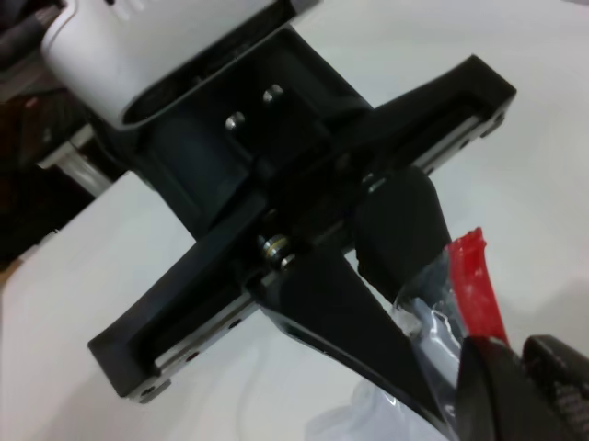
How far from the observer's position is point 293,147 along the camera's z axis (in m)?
0.143

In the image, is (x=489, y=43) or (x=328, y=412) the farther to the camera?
(x=489, y=43)

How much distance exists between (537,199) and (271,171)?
9.22 inches

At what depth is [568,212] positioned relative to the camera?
1.009 ft

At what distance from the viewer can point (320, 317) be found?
0.132m

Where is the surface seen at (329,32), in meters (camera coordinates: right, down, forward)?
(0.042, -0.203, 0.592)

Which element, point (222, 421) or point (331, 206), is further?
point (222, 421)

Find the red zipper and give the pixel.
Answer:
(474, 285)

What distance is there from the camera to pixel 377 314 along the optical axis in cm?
13.1

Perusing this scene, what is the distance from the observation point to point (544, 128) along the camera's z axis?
1.160 ft

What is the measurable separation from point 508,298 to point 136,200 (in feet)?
1.395

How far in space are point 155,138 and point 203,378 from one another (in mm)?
265

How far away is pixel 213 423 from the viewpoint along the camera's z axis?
357mm

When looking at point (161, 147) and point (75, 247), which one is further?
point (75, 247)

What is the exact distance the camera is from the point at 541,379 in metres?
0.104

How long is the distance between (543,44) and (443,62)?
0.076m

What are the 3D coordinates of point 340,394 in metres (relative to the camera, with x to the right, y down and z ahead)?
(0.028, 0.095, 0.316)

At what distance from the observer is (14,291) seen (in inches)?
25.28
